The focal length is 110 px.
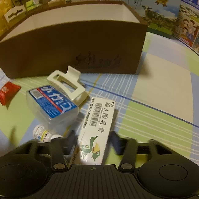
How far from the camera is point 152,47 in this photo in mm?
294

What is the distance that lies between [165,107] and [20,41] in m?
0.295

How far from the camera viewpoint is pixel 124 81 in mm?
223

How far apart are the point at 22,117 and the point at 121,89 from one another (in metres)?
0.201

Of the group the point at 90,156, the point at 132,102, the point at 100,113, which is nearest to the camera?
the point at 90,156

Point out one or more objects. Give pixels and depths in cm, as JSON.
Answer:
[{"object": "white ointment carton", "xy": [97, 130], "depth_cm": 14.6}]

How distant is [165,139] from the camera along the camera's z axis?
15.8 cm

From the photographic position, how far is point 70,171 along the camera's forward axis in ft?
0.169

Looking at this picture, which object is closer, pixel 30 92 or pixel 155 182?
pixel 155 182

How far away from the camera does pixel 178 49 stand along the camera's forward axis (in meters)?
0.302

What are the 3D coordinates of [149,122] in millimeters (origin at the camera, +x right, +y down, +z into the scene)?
(83, 36, 176)

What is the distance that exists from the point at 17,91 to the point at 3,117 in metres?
0.072

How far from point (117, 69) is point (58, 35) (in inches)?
5.10

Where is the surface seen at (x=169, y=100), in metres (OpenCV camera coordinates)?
(0.138, 0.000, 0.197)

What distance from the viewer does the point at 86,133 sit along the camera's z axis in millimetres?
143

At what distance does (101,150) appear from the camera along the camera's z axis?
131 millimetres

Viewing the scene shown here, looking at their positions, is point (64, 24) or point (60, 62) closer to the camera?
point (64, 24)

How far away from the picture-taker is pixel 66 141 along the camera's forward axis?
9.3cm
